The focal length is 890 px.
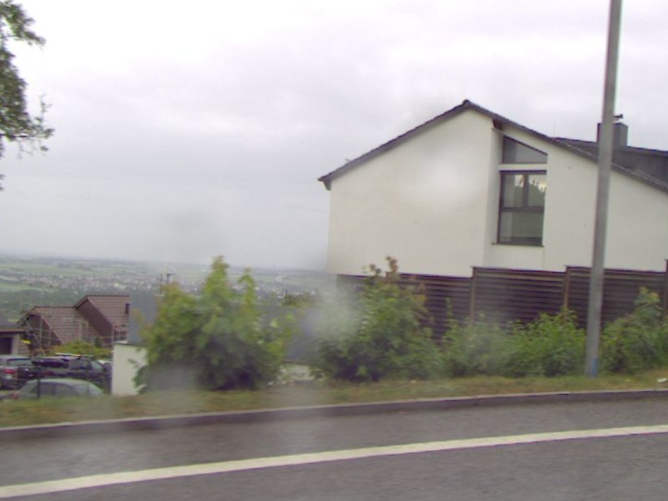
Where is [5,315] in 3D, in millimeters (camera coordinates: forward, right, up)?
(47558, -17624, -3382)

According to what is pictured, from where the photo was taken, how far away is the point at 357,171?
2905 cm

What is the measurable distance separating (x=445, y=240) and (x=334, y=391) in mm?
19284

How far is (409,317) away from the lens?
1080 centimetres

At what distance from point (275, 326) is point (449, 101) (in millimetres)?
19104

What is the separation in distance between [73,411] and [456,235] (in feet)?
68.7

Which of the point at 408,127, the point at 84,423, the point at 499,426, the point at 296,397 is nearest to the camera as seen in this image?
the point at 84,423

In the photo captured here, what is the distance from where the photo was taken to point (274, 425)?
7.36 meters

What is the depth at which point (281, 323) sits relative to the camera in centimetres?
924

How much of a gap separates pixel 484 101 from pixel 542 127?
6.09ft

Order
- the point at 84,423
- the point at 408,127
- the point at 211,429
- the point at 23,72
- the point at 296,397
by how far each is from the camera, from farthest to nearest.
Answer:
the point at 408,127 → the point at 23,72 → the point at 211,429 → the point at 296,397 → the point at 84,423

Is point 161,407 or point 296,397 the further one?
point 296,397

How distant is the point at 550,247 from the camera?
2609 cm

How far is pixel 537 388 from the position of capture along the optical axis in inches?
361

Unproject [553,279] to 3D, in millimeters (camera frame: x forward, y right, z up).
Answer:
(20243, 4931, -651)

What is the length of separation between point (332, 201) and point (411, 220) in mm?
2983

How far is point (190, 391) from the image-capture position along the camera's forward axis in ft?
25.9

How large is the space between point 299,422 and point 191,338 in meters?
2.13

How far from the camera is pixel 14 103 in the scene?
1574 centimetres

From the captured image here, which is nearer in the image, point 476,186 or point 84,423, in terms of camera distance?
point 84,423

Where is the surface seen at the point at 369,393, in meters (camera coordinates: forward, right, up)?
(8.33, 0.33, -1.29)

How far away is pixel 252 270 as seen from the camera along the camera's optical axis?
903 cm

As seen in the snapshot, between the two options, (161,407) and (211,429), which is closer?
(161,407)
